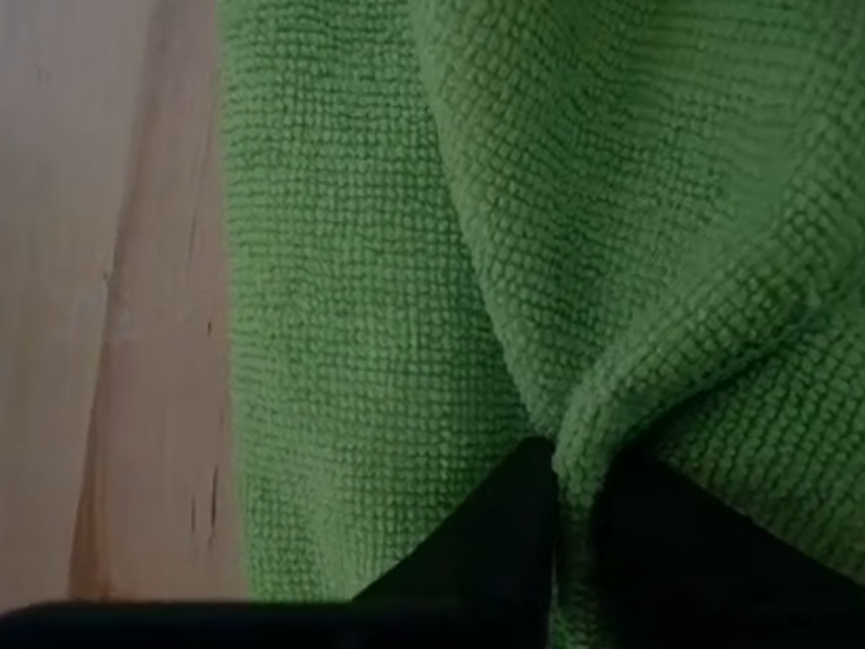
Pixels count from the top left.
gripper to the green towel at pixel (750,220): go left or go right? I'm going with right.
